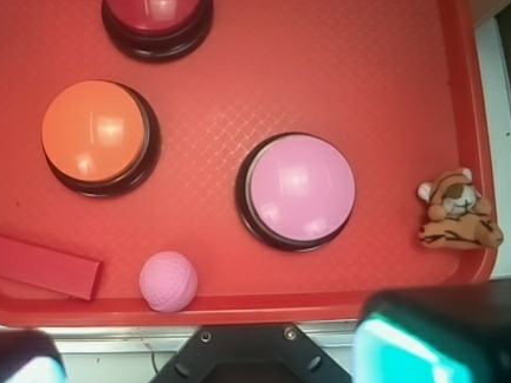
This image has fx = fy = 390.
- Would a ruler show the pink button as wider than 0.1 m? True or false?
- False
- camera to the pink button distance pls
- The distance between the camera and the pink button comes out to 0.258 m.
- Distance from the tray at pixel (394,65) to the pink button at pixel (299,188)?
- The distance of the pink button from the tray is about 0.142 m.
